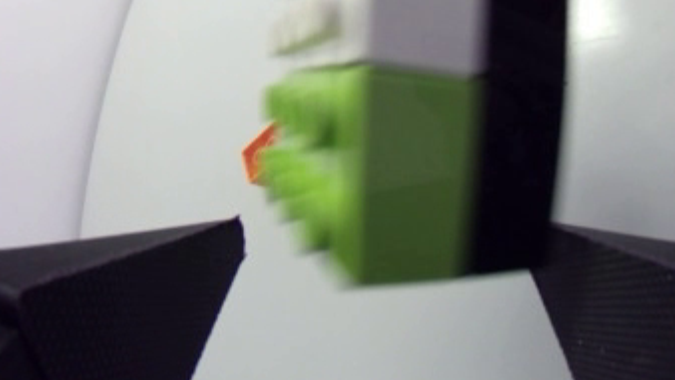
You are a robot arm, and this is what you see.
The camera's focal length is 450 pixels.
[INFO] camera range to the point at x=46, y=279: 0.051 m
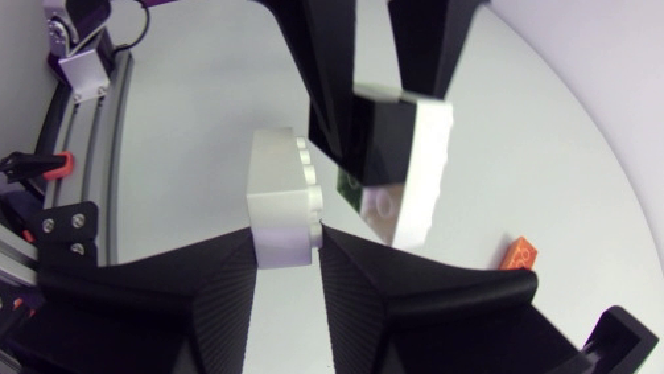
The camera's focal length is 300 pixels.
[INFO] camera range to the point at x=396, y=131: 0.103 m
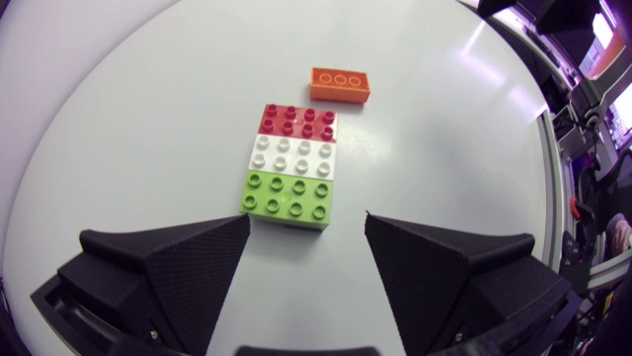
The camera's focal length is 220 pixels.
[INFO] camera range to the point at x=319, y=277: 0.163 m
